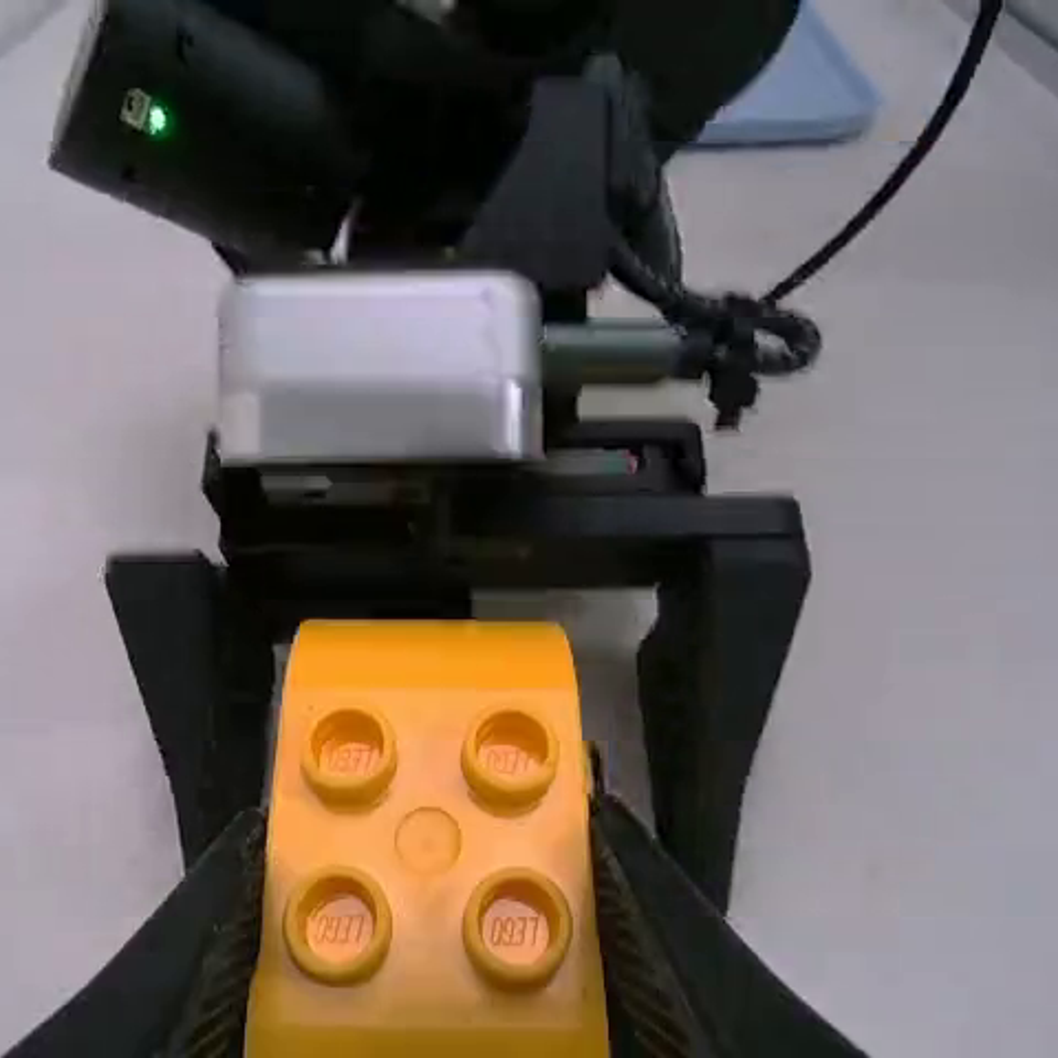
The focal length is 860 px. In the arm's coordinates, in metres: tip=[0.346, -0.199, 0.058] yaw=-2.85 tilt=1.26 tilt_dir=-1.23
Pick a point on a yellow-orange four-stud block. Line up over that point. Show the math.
Yellow-orange four-stud block: at (428, 970)
Spot straight below the gripper: (428, 849)
Offset right in the picture ≈ 0.001 m
Offset up in the picture ≈ -0.016 m
Picture right, in the arm's axes = (cos(yaw), sin(yaw)) = (cos(-2.85), sin(-2.85)) = (-0.958, -0.287)
Picture up, in the arm's axes = (-sin(yaw), cos(yaw)) = (0.287, -0.958)
Move = offset right × picture right + offset up × picture up = 0.001 × (-0.958, -0.287) + (-0.016) × (0.287, -0.958) = (-0.006, 0.015) m
New position = tip + move = (0.346, -0.199) + (-0.006, 0.015) = (0.340, -0.184) m
Distance to move = √((-0.006)² + 0.015²) = 0.016 m
Lined up before moving (within 0.02 m)? 0.016 < 0.02, so yes
